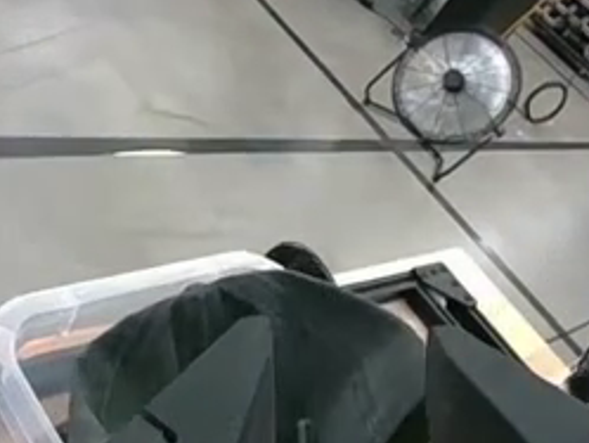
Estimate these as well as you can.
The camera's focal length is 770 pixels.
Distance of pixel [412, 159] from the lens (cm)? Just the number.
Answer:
287
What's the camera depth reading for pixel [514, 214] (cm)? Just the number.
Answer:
304
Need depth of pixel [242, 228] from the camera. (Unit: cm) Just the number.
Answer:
197
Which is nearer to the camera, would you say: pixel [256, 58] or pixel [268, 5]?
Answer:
pixel [256, 58]
